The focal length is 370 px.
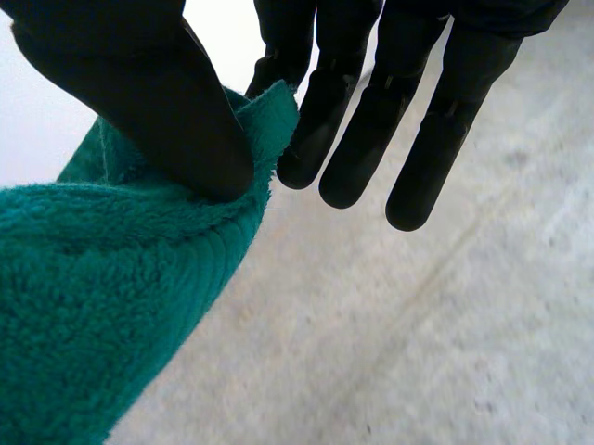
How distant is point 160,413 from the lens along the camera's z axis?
2.327 ft

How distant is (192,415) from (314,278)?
0.353 meters

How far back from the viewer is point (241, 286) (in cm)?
83.5

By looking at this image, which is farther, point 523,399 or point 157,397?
point 157,397

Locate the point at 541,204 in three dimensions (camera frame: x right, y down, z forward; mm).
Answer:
(479, -29, 700)

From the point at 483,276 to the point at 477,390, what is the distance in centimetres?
19.7

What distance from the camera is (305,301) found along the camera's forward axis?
0.755m

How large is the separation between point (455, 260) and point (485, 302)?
0.095 m

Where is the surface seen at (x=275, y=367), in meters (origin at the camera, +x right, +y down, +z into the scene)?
(-0.035, 0.281, 0.691)

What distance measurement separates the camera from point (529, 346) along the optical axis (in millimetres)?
572

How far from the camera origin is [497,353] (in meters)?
0.581

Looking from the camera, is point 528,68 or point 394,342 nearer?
point 394,342

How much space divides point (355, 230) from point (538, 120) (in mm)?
486

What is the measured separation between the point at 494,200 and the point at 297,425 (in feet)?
1.878

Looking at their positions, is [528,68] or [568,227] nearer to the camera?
[568,227]

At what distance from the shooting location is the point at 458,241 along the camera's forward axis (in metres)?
0.717

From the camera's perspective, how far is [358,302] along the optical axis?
713 mm

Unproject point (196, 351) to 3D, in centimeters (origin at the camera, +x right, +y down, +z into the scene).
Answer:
(-20.6, 28.0, 77.0)

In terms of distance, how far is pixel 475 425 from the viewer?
539 millimetres

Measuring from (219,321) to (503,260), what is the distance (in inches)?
22.83

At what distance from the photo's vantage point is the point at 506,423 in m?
0.529
